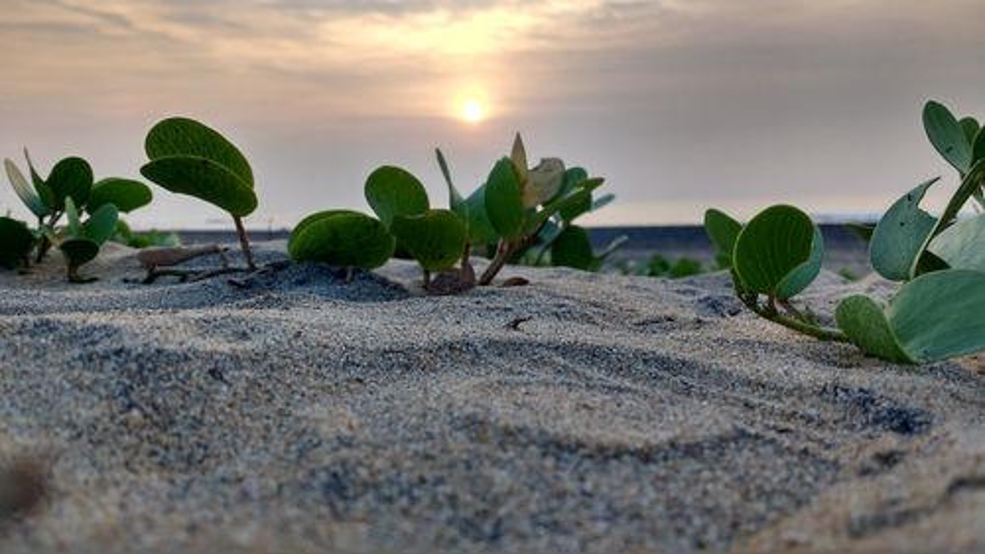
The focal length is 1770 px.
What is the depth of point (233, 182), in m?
0.85
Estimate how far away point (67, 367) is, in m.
0.65
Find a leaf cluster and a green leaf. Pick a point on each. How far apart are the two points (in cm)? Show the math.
Leaf cluster: at (461, 223), depth ≈ 87.5 cm
Green leaf: at (203, 182), depth ≈ 84.9 cm
Offset in the image plane ≈ 12.5 cm
Depth offset = 87.5 - 84.9 = 2.6 cm
Straight-line distance = √(offset in the image plane² + depth offset²) = √(12.5² + 2.6²) = 12.8 cm
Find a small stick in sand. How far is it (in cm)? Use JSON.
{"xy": [178, 255], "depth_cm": 100.9}
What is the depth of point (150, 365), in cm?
64.8
